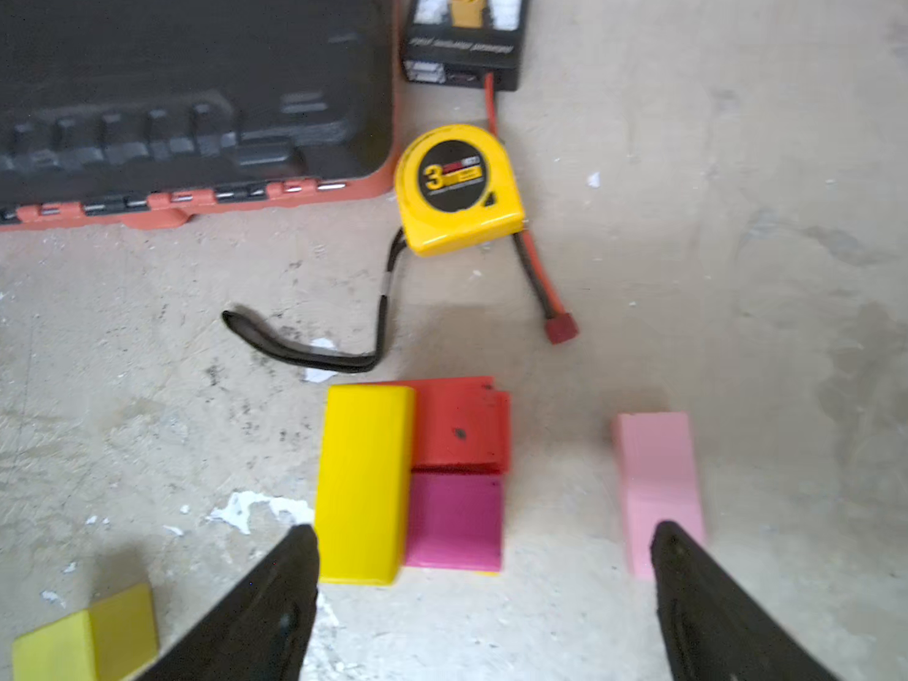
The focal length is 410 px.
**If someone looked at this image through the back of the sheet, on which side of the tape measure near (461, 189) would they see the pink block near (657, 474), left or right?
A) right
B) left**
B)

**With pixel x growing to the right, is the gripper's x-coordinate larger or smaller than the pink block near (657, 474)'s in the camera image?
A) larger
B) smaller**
B)

